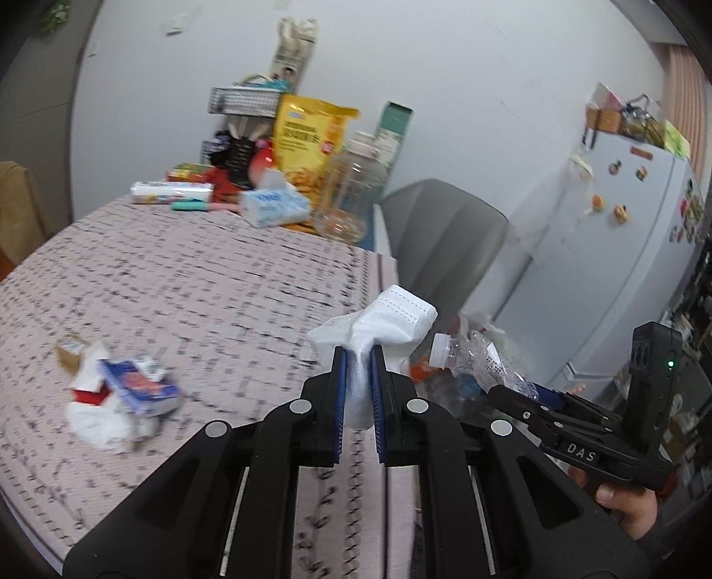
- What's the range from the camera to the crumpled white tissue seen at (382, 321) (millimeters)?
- 134mm
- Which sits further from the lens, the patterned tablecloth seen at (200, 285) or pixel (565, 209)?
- pixel (565, 209)
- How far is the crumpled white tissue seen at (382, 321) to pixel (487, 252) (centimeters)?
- 61.1cm
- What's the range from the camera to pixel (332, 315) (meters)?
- 0.374m
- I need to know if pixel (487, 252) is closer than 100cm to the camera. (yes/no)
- yes
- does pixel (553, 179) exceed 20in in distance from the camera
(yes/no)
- yes
